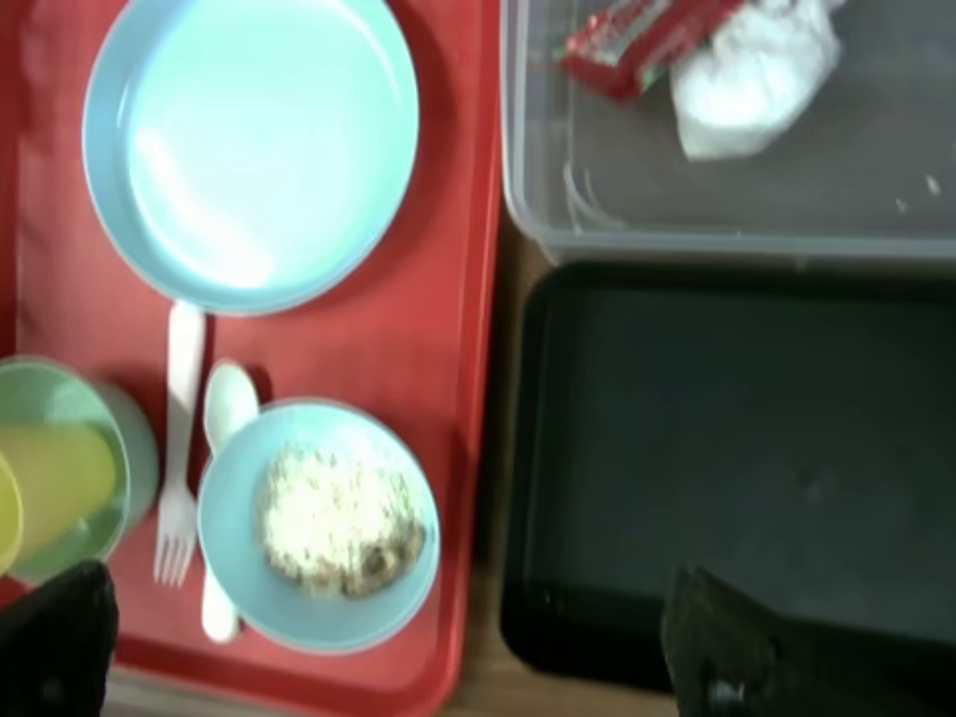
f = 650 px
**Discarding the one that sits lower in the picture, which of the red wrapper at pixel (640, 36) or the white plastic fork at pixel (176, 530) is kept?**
The red wrapper.

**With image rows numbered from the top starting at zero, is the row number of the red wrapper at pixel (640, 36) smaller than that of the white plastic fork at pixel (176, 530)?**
Yes.

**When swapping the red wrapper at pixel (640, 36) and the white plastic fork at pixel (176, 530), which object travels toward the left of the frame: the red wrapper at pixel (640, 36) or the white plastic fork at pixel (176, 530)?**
The red wrapper.

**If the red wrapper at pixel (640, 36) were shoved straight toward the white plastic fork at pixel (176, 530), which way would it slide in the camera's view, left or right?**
Left.

